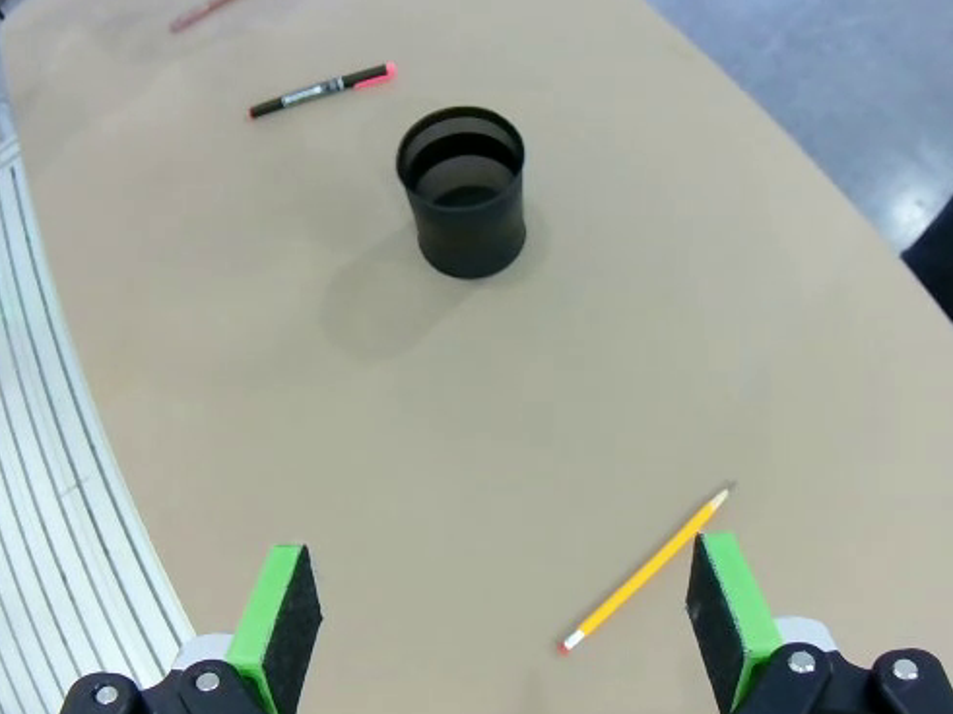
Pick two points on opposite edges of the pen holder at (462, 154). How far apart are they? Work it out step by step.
Actual size ≈ 12.2 cm
Edges: (458, 107), (462, 278)
Size in the image = √((462 - 458)² + (278 - 107)²) = 171 px
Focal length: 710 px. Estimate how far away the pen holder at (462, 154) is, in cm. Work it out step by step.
Distance from the camera = focal length × actual size / size in the image = 710 × 12.2 / 171 = 50.7 cm
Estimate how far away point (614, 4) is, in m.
0.61
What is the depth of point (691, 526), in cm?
44.3
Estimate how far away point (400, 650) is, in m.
0.43
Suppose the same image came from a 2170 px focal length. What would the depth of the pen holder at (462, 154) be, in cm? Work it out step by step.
Distance from the camera = focal length × actual size / size in the image = 2170 × 12.2 / 171 = 154.8 cm
